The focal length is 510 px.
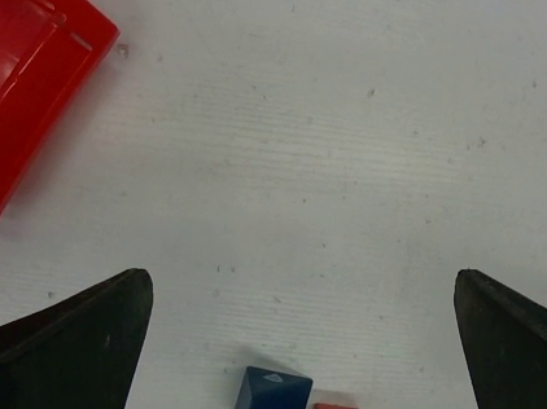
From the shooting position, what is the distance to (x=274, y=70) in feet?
0.91

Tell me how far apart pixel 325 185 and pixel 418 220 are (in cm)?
6.0

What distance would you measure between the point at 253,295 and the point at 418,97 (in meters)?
0.15

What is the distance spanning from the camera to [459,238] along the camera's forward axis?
11.76 inches

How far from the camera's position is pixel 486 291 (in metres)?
0.12

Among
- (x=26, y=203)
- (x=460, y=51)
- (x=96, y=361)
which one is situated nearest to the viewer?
(x=96, y=361)

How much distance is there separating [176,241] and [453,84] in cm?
18.2

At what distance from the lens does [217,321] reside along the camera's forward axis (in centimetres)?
28.4

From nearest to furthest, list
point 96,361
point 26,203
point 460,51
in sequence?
point 96,361
point 26,203
point 460,51

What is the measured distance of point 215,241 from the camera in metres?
0.28

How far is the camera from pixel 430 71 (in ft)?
0.94

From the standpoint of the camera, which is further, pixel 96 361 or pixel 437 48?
pixel 437 48

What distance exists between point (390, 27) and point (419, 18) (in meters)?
0.02

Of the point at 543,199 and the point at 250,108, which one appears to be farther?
the point at 543,199

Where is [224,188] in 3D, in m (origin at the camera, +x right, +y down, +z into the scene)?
(-0.026, -0.009, 0.279)

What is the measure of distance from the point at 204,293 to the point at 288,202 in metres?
0.07

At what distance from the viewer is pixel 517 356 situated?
0.10 m

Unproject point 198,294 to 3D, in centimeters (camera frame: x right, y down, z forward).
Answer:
(-4.1, 5.0, 28.2)

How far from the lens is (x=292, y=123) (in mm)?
281

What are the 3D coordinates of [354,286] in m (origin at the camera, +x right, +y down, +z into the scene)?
(0.048, 0.048, 0.293)

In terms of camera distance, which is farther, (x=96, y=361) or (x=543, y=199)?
(x=543, y=199)

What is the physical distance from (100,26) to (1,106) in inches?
2.11

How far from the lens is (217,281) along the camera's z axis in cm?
28.3
